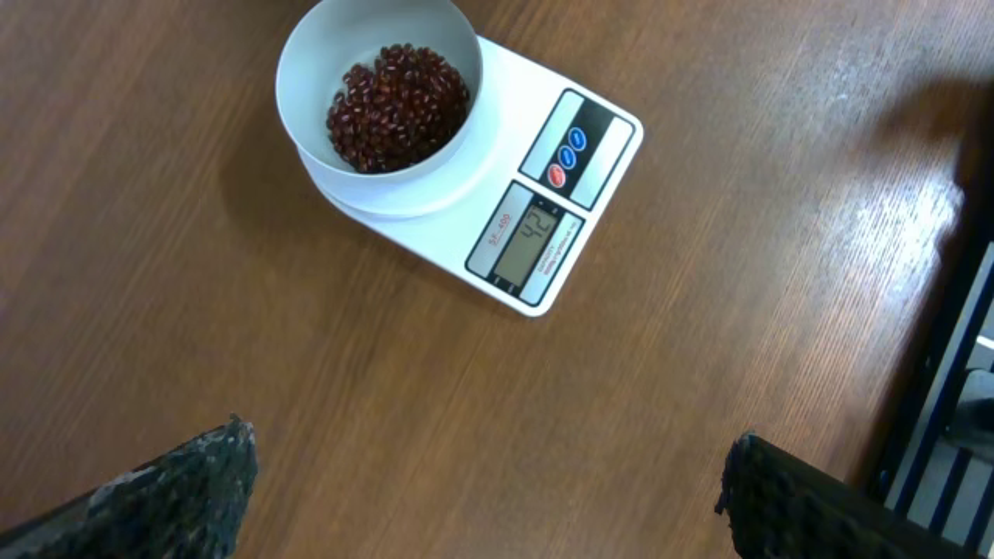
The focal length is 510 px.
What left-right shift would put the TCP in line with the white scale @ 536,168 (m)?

Right 0.026 metres.

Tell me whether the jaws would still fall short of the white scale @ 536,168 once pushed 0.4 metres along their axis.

No.

